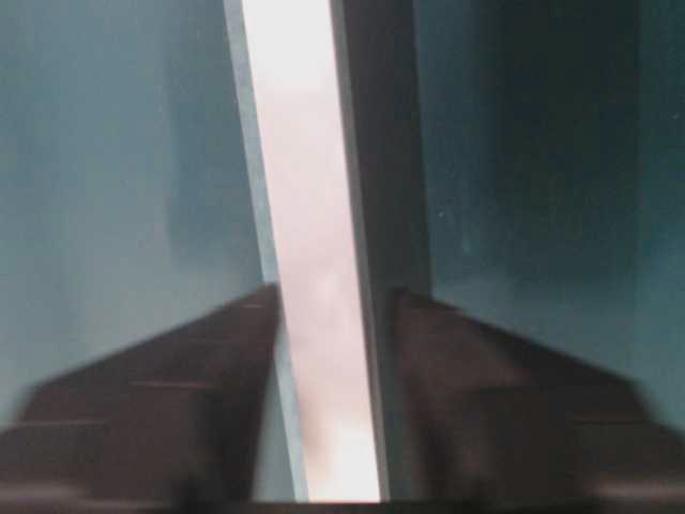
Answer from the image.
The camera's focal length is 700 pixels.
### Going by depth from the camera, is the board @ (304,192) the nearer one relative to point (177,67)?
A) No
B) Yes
B

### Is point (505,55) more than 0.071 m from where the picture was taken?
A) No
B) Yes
B

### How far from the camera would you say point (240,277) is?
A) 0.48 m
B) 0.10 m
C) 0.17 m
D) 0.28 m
C

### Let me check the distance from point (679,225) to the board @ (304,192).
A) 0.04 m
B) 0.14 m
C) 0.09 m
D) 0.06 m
C

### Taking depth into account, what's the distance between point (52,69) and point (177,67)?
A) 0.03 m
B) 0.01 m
A

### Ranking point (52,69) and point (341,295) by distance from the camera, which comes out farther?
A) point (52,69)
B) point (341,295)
A

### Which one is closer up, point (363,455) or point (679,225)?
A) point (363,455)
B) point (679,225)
A

